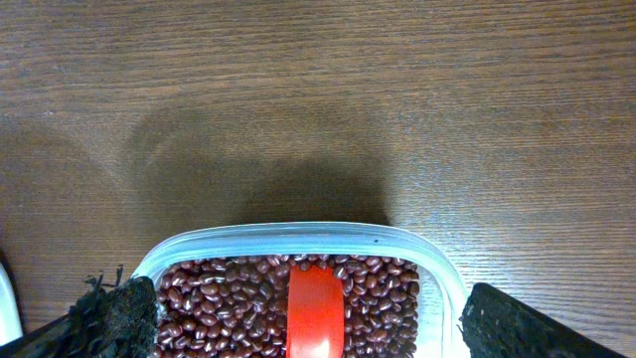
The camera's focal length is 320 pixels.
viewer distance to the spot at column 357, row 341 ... 18 cm.
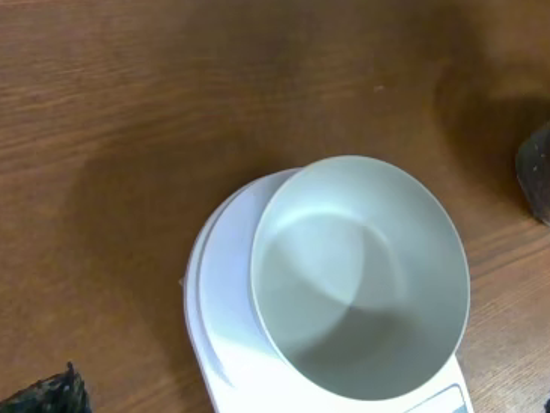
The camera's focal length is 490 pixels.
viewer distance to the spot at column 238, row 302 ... 25 cm.
